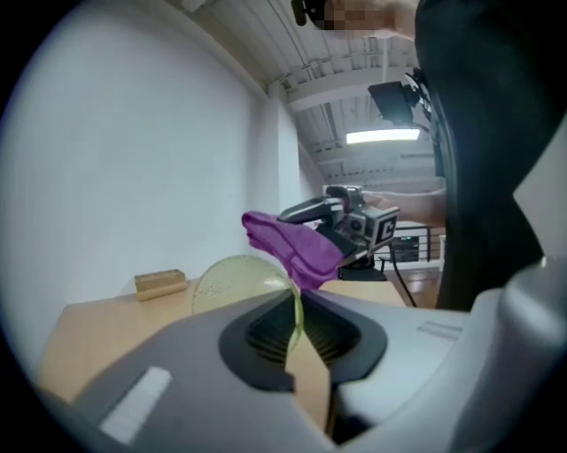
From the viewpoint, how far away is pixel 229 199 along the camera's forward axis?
93.0cm

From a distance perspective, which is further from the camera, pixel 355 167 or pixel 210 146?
pixel 355 167

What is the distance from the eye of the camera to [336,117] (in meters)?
1.812

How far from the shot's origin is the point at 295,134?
1.477 m

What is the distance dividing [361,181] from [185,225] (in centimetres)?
424.8

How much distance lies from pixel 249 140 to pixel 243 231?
0.843 m

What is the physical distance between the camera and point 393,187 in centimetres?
338.9

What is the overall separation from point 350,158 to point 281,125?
232.5 centimetres

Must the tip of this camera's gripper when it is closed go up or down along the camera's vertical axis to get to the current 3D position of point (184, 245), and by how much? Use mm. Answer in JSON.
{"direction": "down", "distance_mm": 62}

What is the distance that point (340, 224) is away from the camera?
18.4 cm

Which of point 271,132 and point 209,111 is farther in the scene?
point 271,132

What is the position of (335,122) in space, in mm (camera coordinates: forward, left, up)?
(1938, -810, 1792)

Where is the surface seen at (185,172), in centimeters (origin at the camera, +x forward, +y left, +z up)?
(61.8, 58.5, 29.8)

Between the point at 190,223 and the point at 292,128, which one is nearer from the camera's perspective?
the point at 190,223

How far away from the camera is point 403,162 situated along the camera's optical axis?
270.7 cm

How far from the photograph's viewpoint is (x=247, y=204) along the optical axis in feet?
3.608

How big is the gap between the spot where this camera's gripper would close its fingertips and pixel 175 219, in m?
0.772

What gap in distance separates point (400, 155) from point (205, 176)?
12.406ft

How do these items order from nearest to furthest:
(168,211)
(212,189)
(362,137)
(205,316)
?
1. (205,316)
2. (168,211)
3. (212,189)
4. (362,137)

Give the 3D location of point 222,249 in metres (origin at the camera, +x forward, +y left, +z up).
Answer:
(0.861, 0.457, -0.170)

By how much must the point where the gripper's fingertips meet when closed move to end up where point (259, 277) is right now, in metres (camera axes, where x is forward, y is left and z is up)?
(0.011, 0.036, 0.003)

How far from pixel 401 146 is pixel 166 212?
4.024 metres

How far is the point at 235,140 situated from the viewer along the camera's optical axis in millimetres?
941

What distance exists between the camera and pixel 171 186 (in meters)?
0.554

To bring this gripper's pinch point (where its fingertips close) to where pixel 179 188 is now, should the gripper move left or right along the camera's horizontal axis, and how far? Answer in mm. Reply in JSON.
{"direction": "left", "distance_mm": 602}

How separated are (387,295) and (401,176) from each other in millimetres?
4171

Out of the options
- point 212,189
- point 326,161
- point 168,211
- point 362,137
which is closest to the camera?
point 168,211
